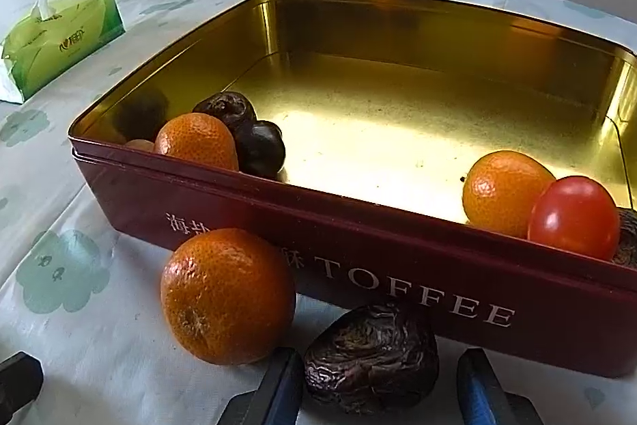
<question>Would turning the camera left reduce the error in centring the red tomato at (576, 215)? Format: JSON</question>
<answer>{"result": "no"}</answer>
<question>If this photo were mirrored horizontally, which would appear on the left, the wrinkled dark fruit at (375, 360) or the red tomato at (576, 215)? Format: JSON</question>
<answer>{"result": "the red tomato"}</answer>
